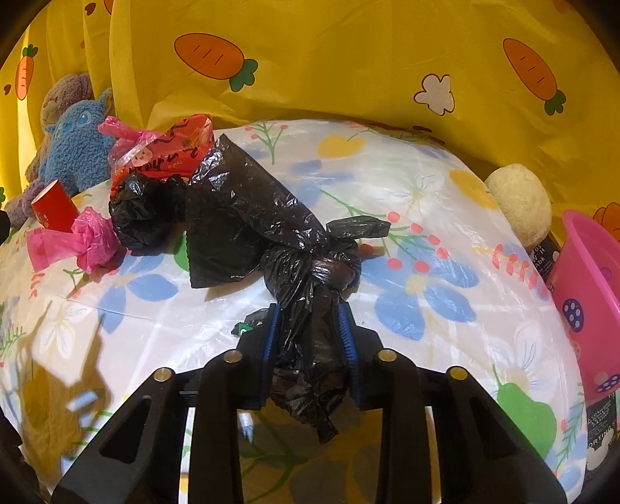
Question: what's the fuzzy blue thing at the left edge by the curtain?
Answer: a plush toy

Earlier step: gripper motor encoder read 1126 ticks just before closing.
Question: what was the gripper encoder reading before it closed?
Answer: It read 1126 ticks just before closing.

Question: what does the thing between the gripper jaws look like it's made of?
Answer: It looks like thin, shiny black plastic.

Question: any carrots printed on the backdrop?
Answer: yes, several

Question: Check if the spot at pixel (247,66) is closer to camera than the knotted black plastic bag at (306,271).
Answer: no

